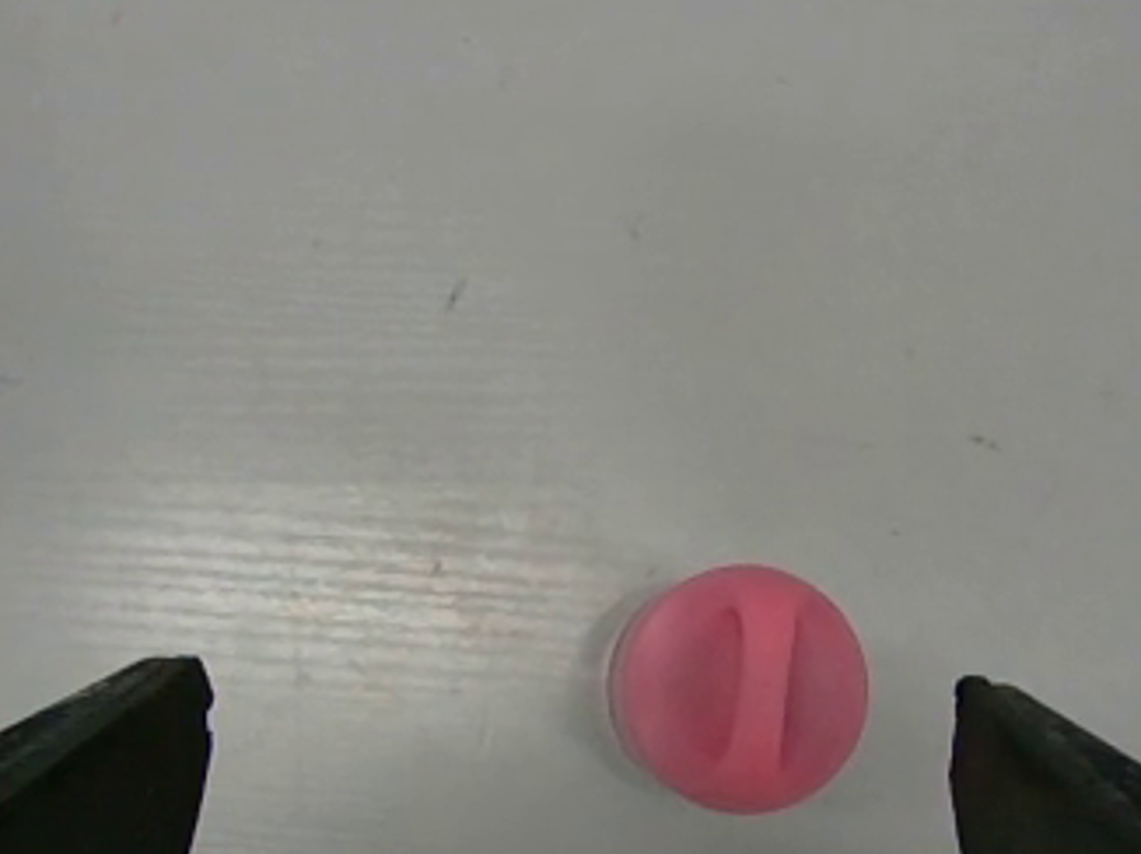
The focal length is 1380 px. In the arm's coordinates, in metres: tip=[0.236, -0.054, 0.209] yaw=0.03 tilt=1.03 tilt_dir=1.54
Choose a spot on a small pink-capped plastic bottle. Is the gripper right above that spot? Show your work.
Small pink-capped plastic bottle: pixel (740, 673)
Where the gripper would land: (527, 729)
Offset right in the picture ≈ 0.030 m
Offset up in the picture ≈ 0.007 m
Picture right, in the arm's axes = (cos(yaw), sin(yaw)) = (cos(0.03), sin(0.03)) = (1.000, 0.030)
Picture up, in the arm's axes = (-sin(yaw), cos(yaw)) = (-0.030, 1.000)
Move = offset right × picture right + offset up × picture up = 0.030 × (1.000, 0.030) + 0.007 × (-0.030, 1.000) = (0.030, 0.008) m
Goal = tip + move = (0.236, -0.054) + (0.030, 0.008) = (0.266, -0.046) m
Distance to move = √(0.030² + 0.008²) = 0.031 m
Lined up (within 0.02 m)? 0.031 ≥ 0.02, so no
